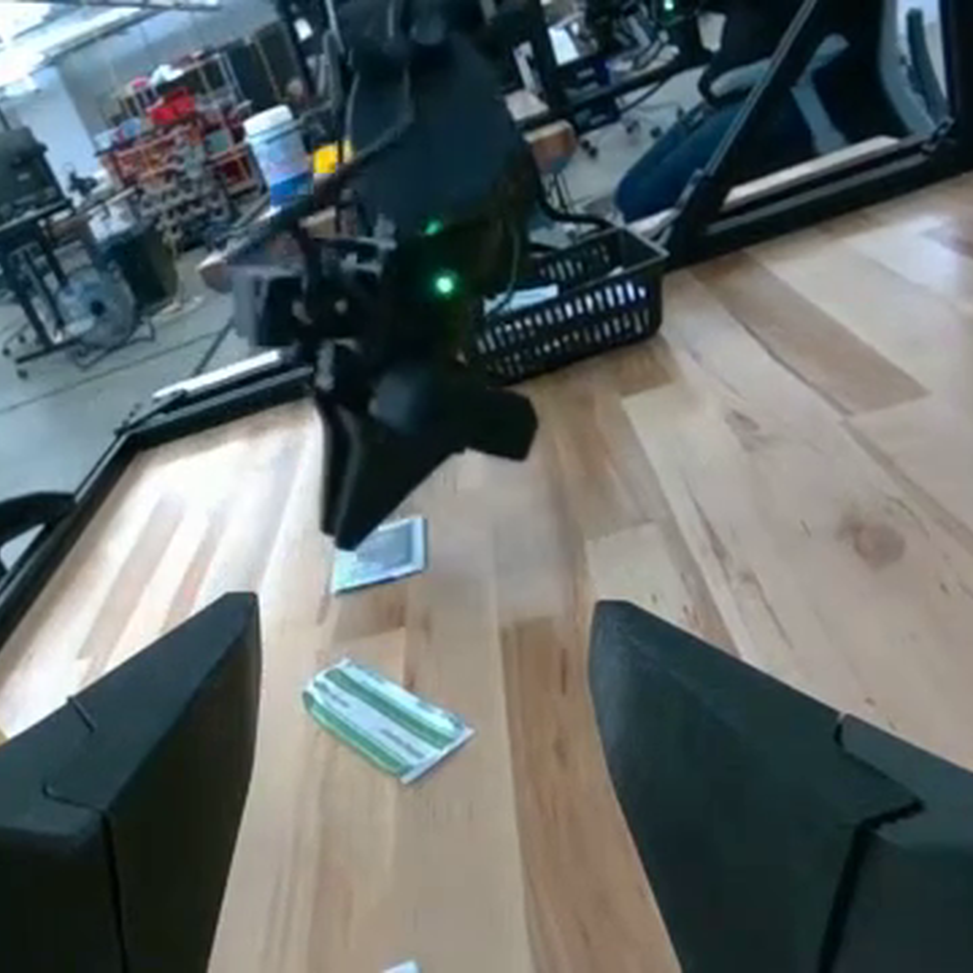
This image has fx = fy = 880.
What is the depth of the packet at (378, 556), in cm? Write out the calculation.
Physical size: about 5.6 cm
Edges: (333, 571), (425, 541)
Size in the image = sqrt((425 - 333)^2 + (571 - 541)^2) = 97 px
Depth = focal length * physical size / size in the image = 880 * 5.6 / 97 = 50.8 cm
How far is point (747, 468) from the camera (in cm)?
43.4
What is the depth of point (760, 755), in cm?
7.1
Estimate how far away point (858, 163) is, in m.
0.754
